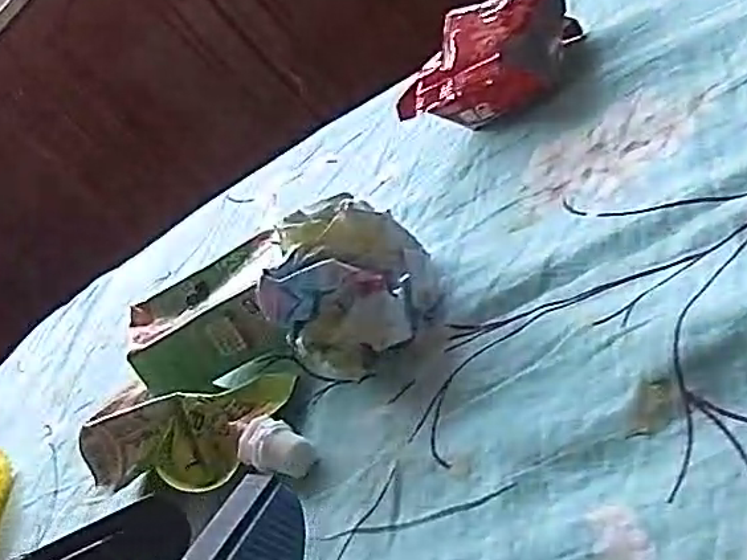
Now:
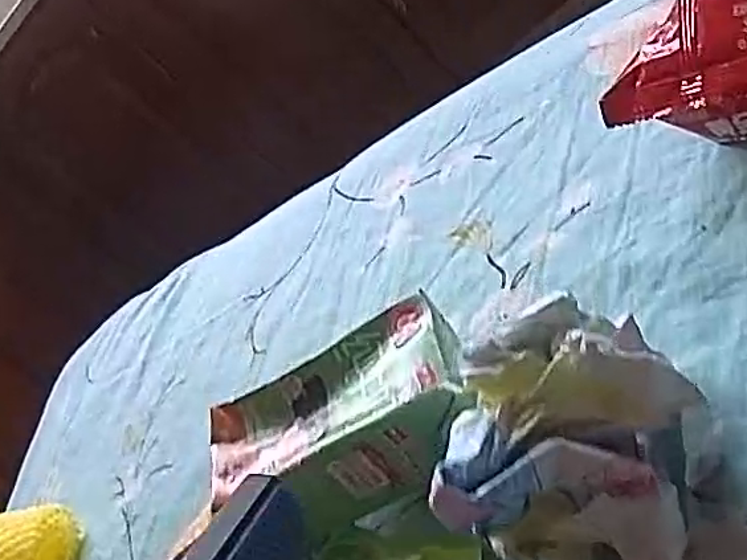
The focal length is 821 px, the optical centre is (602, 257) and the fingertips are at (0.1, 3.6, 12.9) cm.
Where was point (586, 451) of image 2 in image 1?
[345, 266]
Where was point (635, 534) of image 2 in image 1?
[373, 321]
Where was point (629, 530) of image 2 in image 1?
[370, 319]
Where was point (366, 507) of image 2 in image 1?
[230, 364]
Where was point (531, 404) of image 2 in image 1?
[318, 244]
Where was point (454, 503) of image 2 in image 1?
[270, 306]
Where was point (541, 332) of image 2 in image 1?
[329, 209]
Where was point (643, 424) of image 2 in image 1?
[382, 259]
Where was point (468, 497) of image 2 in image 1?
[277, 294]
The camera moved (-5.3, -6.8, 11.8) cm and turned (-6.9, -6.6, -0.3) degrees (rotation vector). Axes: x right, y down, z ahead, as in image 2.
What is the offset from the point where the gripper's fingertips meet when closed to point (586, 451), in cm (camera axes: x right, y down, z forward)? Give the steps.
Same point in image 1: (345, 266)
Lens distortion: small
With the camera's turn undone = (345, 266) rotated by (6.9, 6.6, 0.3) degrees = (445, 167)
Shift in y = 167 - 451 = -284 px
Pixels from centre = 167 - 257 = -90 px
Depth = (focal length · move down - pixels from centre · move ahead) / shift = (821 · (-6.8) - (-90) · 11.8) / (-284) = (-5582.8 - (-1062)) / (-284) = -4520.8 / (-284) = 15.9 cm
Right of the camera = (x - centre x) · depth / focal length = (586 - 602) · 15.9 / 821 = -0.3 cm
Down from the camera = (y - centre y) · depth / focal length = (451 - 257) · 15.9 / 821 = 3.8 cm
From the fingertips = (right, down, depth) - fingertips = (-0.3, 3.8, 15.9) - (0.1, 3.6, 12.9) = (-0.4, 0.2, 3.0) cm
If I closed now, would that point be between the fingertips? no
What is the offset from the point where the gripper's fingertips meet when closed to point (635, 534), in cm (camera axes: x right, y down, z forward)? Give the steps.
Same point in image 1: (373, 321)
Lens distortion: small
With the camera's turn undone = (373, 321) rotated by (6.9, 6.6, 0.3) degrees = (473, 221)
Shift in y = 221 - 534 = -313 px
Pixels from centre = 221 - 257 = -36 px
Depth = (focal length · move down - pixels from centre · move ahead) / shift = (821 · (-6.8) - (-36) · 11.8) / (-313) = (-5582.8 - (-424.8)) / (-313) = -5158 / (-313) = 16.5 cm
Right of the camera ≈ 0.7 cm
Down from the camera ≈ 5.8 cm
From the fingertips = (right, down, depth) - fingertips = (0.7, 5.8, 16.5) - (0.1, 3.6, 12.9) = (0.6, 2.2, 3.6) cm
If I closed now, would that point be between the fingertips? no
